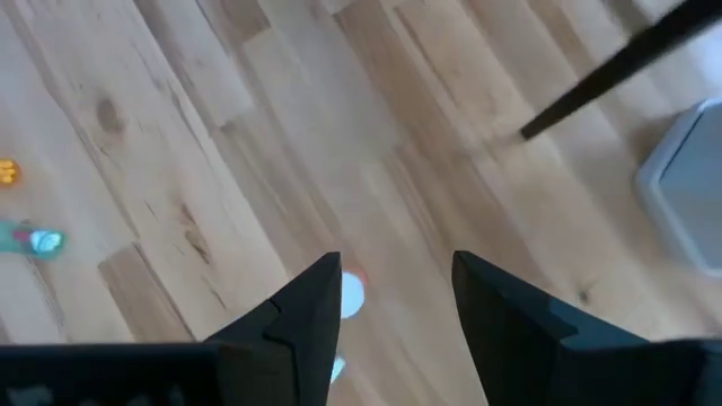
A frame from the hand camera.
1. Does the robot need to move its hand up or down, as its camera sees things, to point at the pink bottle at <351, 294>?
down
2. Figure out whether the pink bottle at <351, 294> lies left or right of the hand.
left
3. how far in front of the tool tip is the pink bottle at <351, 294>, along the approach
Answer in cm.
13.7
